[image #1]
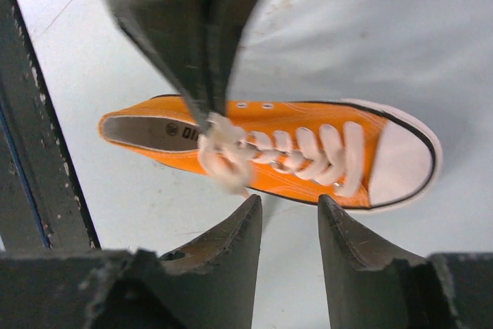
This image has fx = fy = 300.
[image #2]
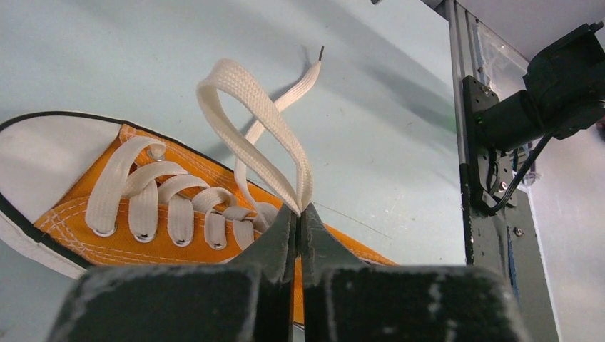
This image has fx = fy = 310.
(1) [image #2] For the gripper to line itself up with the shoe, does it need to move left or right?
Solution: Left.
